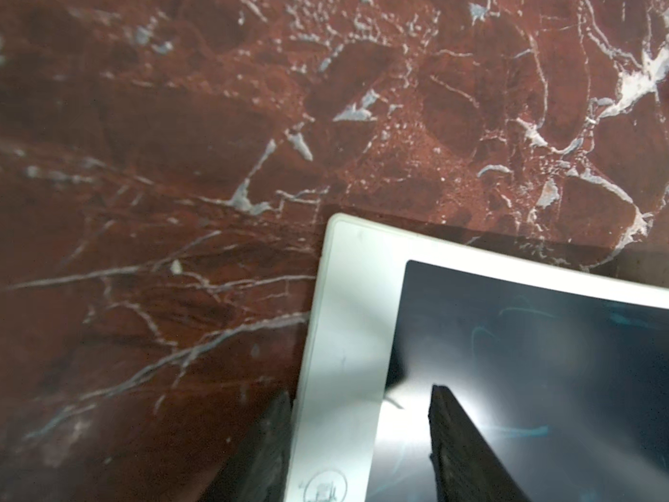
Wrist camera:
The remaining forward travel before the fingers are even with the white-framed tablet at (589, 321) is 1.7 inches.
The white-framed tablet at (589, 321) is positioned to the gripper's right.
